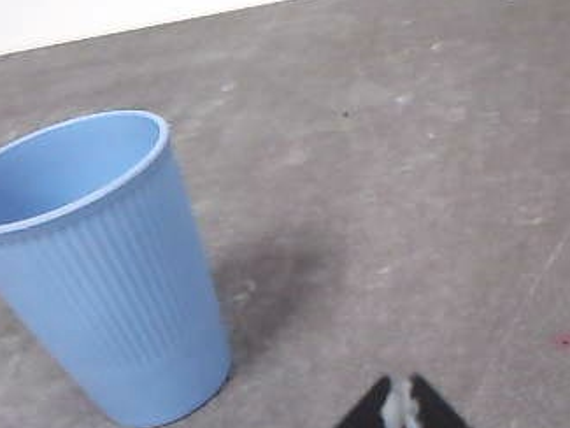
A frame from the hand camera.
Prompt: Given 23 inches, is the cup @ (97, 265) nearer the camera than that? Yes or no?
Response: Yes.

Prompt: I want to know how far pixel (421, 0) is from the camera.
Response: 25.8 inches.

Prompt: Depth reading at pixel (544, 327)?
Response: 11.6 inches.

